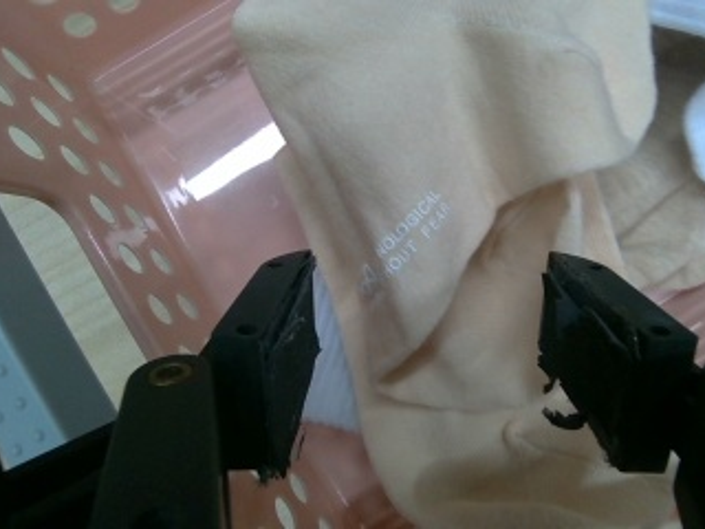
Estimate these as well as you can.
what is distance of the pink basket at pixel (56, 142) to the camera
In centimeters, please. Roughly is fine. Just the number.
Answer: 13
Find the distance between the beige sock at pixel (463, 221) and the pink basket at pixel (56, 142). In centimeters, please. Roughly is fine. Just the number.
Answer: 11
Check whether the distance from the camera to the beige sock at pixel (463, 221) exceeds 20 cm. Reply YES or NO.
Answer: NO
